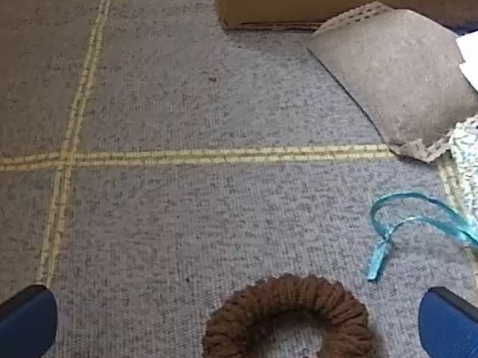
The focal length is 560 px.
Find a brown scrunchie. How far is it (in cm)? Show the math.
Position in the image: (234, 330)
Endpoints: (204, 357), (368, 324)
Size in the image = sqrt((368 - 204)^2 + (357 - 324)^2) = 167 px
Physical size ≈ 4.6 cm
Distance = focal length * physical size / size in the image = 560 * 4.6 / 167 = 15.4 cm
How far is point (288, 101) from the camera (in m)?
0.229
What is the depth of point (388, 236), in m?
0.175
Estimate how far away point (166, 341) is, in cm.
15.8
